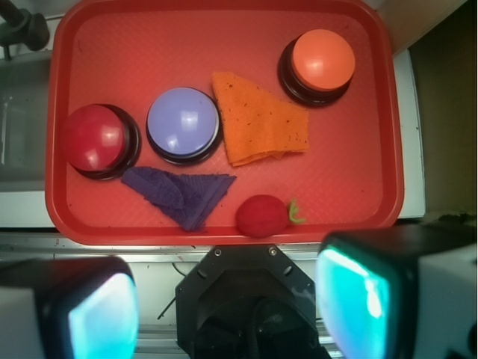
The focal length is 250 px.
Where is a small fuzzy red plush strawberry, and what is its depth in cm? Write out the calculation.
Location: (262, 215)
Edge pixels: (235, 216), (288, 216)
Size in pixels = 288 − 235 = 53 px
True size ≈ 5.4 cm
Depth = focal length × true size ÷ size in pixels = 250 × 5.4 ÷ 53 = 25.5 cm
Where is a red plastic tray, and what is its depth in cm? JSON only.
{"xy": [224, 31], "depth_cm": 28.9}
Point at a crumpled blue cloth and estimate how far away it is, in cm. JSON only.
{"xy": [184, 191], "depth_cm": 26.8}
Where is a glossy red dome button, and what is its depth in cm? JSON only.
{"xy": [95, 140], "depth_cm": 24.8}
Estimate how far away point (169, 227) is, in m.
0.28
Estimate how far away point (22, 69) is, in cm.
28.4
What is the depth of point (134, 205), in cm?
28.0
